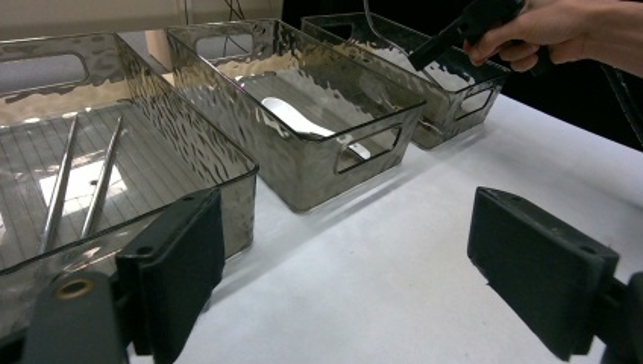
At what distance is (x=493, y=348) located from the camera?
0.720ft

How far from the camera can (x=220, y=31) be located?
41.3 cm

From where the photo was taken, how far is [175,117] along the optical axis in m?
0.29

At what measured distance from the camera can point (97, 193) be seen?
0.869ft

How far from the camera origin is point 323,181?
0.905 ft

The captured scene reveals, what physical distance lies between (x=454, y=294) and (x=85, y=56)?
400mm

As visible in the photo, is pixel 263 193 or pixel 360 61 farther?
pixel 360 61

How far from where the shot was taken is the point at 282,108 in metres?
0.38

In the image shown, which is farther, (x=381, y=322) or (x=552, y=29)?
(x=552, y=29)

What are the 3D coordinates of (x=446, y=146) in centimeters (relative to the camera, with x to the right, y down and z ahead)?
(15.6, -4.5, 41.0)

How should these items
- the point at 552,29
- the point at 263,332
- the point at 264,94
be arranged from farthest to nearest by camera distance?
1. the point at 264,94
2. the point at 552,29
3. the point at 263,332

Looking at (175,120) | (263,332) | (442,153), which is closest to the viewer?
(263,332)

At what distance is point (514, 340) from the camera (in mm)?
225

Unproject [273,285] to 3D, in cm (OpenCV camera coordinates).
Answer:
(-3.4, 7.3, 23.1)

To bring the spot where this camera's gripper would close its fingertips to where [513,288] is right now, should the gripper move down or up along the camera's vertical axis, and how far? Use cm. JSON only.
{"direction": "down", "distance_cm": 1.9}

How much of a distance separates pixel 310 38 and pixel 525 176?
310 millimetres

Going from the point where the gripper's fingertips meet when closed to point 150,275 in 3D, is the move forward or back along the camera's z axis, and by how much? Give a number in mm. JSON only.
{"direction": "back", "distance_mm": 54}

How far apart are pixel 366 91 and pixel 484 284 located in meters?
0.23

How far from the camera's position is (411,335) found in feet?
0.71

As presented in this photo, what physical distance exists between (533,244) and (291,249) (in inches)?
7.89

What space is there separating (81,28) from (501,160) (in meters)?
0.78

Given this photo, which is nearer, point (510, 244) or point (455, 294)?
point (510, 244)

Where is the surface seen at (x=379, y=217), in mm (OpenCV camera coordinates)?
(53, 32, 298)

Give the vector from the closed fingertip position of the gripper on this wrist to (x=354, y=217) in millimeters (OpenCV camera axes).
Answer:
(19, 24, 180)

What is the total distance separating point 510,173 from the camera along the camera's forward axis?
384 mm

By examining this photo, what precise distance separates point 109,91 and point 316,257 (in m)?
0.29

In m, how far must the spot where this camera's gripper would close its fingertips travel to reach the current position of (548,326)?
0.06
